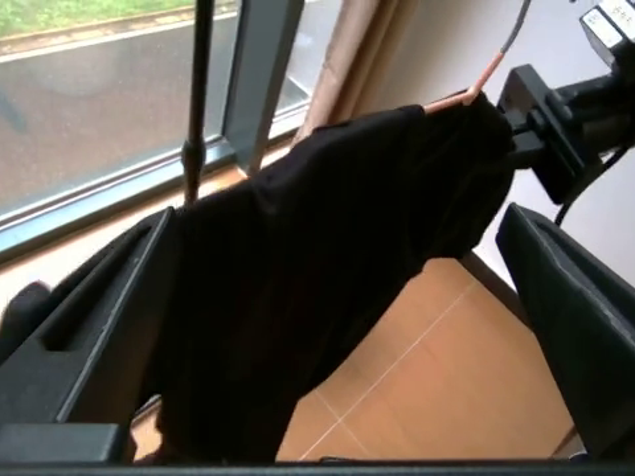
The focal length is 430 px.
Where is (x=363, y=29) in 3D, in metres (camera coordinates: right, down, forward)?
(0.128, -0.586, 1.206)

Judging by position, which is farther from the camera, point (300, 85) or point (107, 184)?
point (300, 85)

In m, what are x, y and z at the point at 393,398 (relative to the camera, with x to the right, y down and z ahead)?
(0.230, 0.489, 1.303)

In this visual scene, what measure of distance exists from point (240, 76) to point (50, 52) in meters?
0.566

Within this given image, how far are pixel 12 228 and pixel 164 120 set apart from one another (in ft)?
1.797

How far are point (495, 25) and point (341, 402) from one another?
3.901 ft

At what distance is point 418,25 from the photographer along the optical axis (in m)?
1.415

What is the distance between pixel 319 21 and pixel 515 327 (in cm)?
130.9

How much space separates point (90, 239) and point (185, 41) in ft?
2.173

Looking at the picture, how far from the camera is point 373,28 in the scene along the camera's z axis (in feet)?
4.023

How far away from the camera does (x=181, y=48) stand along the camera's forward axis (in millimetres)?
1217

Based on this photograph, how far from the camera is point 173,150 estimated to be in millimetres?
1512

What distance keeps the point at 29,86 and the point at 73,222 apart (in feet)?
1.417

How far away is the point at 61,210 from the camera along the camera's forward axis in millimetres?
1284

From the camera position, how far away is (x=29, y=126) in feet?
3.517

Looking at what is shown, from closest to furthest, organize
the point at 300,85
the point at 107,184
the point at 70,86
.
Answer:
the point at 70,86 < the point at 107,184 < the point at 300,85

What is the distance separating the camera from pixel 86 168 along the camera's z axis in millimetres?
1305

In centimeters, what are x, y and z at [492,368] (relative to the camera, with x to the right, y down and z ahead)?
(59.7, 44.5, 146.5)

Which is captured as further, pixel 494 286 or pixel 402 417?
pixel 494 286

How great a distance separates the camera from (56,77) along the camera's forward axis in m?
1.024

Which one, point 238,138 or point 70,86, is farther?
point 238,138

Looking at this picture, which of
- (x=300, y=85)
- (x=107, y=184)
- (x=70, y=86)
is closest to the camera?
(x=70, y=86)

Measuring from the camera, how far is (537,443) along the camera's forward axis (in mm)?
1349
